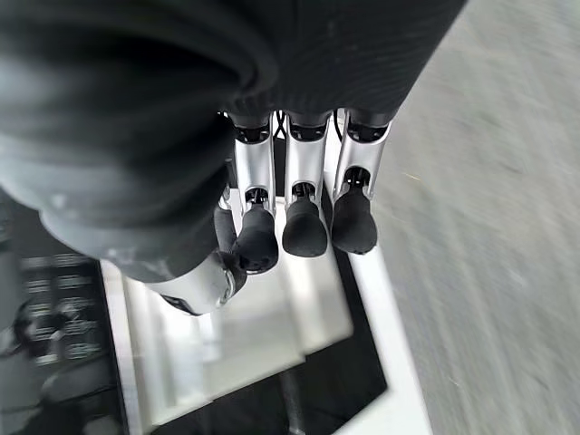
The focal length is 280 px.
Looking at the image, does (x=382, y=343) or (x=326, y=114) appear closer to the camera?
(x=326, y=114)

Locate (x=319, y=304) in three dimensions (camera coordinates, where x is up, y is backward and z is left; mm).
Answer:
(-135, -537, -80)

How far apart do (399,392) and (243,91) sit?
0.756m

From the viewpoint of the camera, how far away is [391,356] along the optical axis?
0.653m

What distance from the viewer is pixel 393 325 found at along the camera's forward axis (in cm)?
68.2

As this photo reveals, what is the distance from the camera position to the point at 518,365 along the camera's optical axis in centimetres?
56.2

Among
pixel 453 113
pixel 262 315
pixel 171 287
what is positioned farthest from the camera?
pixel 453 113

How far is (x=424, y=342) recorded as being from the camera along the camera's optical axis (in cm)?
69.9

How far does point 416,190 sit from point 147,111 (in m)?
0.714

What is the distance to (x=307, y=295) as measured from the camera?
1.702 ft

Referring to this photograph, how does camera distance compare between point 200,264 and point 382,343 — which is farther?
point 382,343

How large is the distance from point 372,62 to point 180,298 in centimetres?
9.8

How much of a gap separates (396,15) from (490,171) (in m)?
0.635

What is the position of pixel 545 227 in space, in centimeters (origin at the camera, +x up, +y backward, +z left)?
(0.7, -51.0, -47.8)

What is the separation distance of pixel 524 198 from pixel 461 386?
430mm

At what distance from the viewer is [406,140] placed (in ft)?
2.190

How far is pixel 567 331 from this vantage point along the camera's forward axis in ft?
1.643

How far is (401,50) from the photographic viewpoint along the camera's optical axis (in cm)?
6.7

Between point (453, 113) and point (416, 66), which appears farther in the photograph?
point (453, 113)

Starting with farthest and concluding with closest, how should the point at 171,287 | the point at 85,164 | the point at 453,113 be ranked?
the point at 453,113 > the point at 171,287 > the point at 85,164

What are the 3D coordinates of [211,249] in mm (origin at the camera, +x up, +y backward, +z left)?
(-7, -104, 24)

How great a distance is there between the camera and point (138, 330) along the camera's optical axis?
34.8cm

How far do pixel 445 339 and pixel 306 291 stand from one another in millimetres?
389
